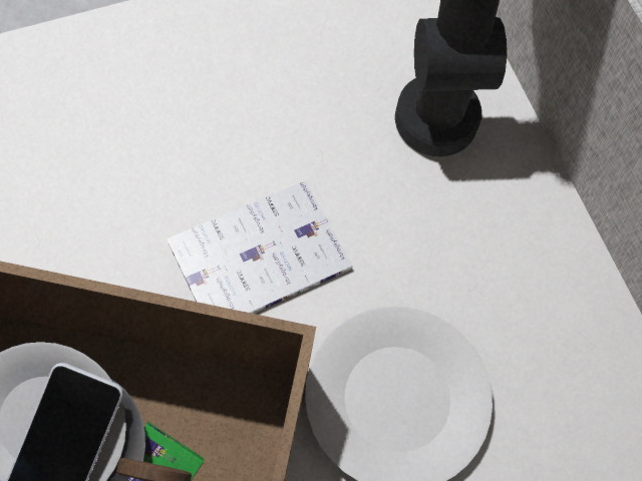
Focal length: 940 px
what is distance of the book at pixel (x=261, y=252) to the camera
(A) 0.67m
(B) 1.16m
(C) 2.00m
B
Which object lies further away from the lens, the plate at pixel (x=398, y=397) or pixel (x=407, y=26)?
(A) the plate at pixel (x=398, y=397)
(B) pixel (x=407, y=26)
B
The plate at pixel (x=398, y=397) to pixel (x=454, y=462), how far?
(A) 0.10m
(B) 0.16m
A
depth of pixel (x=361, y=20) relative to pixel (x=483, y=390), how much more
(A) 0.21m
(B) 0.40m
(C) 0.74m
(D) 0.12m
A
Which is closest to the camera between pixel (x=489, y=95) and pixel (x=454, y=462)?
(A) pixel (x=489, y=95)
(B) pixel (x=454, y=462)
B
